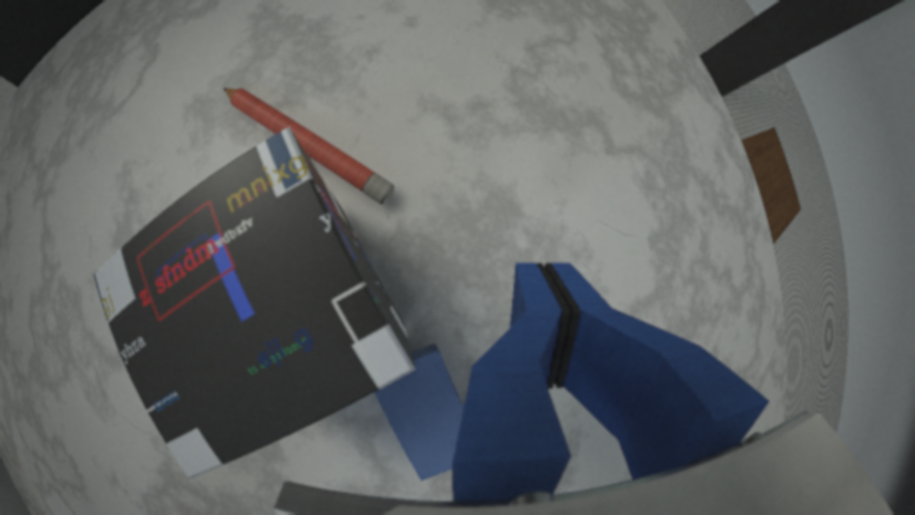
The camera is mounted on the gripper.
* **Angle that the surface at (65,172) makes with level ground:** 0 degrees
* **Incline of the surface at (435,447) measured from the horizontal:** 0 degrees
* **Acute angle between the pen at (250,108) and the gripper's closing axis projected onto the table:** 32 degrees
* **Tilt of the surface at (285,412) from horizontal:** 0 degrees
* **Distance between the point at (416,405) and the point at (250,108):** 16.3 cm
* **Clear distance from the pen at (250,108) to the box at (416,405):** 6.8 cm
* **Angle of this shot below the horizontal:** 78 degrees
